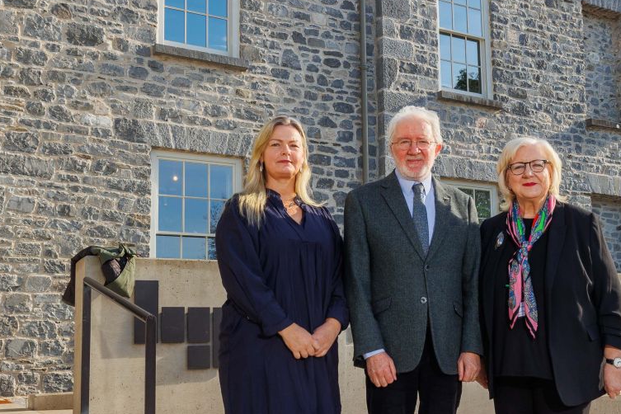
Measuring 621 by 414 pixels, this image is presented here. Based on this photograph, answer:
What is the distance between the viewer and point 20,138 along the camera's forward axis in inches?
330

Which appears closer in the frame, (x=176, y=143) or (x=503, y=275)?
(x=503, y=275)

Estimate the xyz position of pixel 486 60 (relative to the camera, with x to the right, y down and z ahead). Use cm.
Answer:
(256, -212, 1129)

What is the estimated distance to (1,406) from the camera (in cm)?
729

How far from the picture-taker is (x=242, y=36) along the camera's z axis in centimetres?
965

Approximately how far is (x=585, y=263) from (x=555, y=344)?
0.39 m

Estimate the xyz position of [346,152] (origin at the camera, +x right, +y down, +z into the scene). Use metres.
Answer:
(0.48, -0.68, 10.06)

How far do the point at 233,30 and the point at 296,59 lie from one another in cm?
83

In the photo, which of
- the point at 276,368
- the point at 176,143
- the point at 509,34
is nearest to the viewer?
the point at 276,368

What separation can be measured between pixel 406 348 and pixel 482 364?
0.44 metres

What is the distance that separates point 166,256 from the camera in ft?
29.9

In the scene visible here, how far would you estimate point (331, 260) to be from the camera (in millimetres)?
3133

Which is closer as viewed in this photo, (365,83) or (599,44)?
(365,83)

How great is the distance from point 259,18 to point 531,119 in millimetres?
4298

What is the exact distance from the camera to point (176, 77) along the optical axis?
923cm

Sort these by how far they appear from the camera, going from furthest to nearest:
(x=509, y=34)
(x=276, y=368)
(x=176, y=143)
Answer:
(x=509, y=34), (x=176, y=143), (x=276, y=368)

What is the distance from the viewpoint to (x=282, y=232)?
3.07 meters

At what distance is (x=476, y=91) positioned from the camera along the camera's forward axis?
11.2 metres

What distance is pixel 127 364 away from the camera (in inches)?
223

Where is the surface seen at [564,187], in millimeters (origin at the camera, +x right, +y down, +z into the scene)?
(3804, -297, 11492)

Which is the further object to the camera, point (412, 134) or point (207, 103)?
point (207, 103)

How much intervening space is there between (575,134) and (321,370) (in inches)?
384

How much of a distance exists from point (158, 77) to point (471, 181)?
14.5 feet
